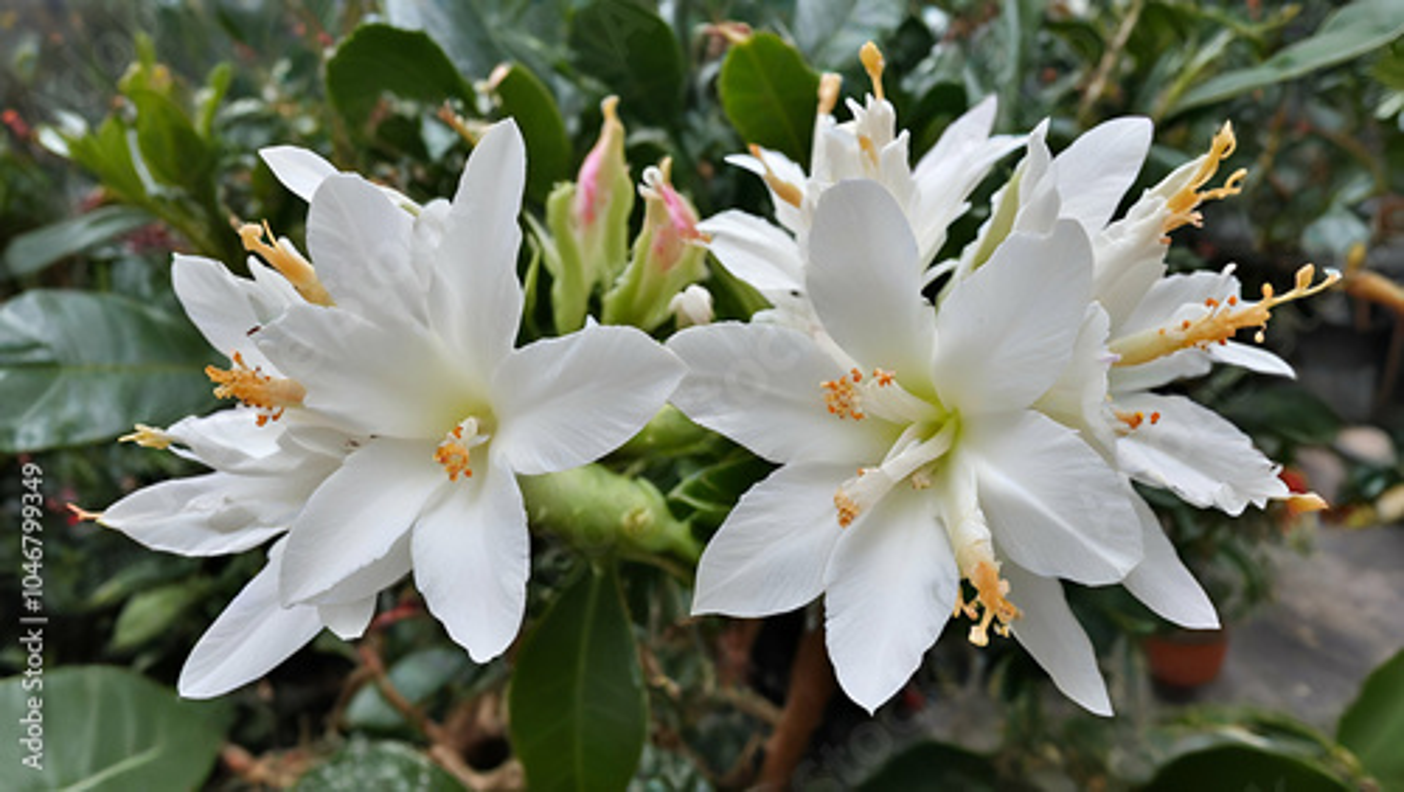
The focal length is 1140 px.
Please tell me how long the yellow stamen seen at <1217, 321> is. Answer: 5cm.
Please tell me how long the white flower petal seen at <484, 254> is. Answer: 5cm.
How far should the jaws open to grab the white flower seen at <445, 397>? Answer: 10cm.
Does a 7cm opening suffice to grasp the green leaf seen at <388, 71> across its width? Answer yes or no. Answer: Yes.
Which is nearer to us in this shot, the green leaf seen at <388, 71> or the yellow stamen seen at <1217, 321>? Answer: The yellow stamen.
